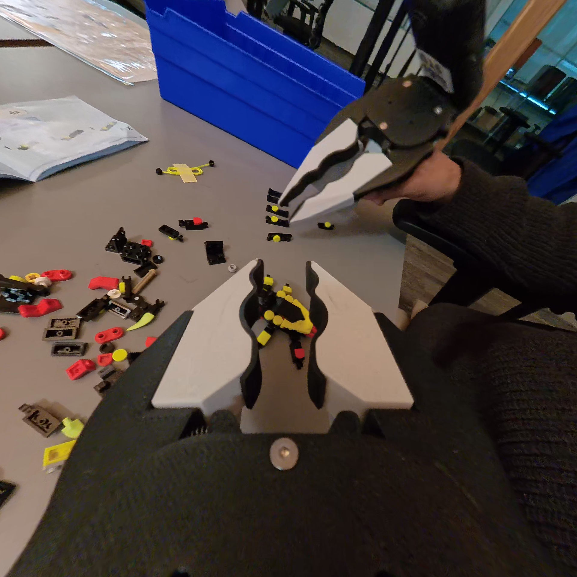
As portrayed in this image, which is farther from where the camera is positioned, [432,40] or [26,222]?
[26,222]

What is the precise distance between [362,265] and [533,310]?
26.2cm

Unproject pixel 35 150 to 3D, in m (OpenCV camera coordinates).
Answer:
(-0.234, -0.127, 0.224)

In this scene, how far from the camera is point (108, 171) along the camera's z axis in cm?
24.8

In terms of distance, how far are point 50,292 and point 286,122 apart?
32.7cm

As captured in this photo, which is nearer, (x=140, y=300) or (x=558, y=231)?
(x=140, y=300)

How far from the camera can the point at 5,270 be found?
167 mm

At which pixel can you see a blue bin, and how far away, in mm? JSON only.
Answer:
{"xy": [249, 81], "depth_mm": 308}

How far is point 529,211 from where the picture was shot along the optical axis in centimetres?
26.6

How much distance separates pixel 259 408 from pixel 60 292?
0.16 meters

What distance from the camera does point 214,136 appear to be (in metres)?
0.35

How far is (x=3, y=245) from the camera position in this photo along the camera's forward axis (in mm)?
175

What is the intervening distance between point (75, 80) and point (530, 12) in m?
2.77

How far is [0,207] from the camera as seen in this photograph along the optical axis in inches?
7.46

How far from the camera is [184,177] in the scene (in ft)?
0.92

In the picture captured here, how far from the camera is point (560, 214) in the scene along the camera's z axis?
263 millimetres

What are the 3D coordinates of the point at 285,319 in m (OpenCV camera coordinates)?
(-0.003, 0.026, 0.198)

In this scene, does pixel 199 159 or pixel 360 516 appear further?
pixel 199 159
